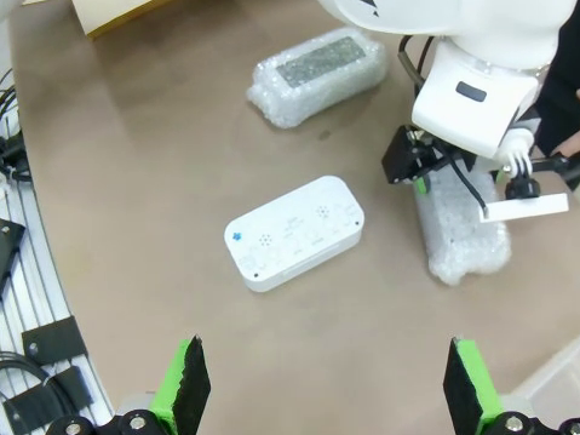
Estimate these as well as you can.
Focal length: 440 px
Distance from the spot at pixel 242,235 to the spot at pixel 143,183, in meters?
0.165 m
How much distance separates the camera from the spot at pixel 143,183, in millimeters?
510 mm
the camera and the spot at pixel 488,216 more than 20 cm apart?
Yes
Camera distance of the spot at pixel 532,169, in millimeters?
298 mm
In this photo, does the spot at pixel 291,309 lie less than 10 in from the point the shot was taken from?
No
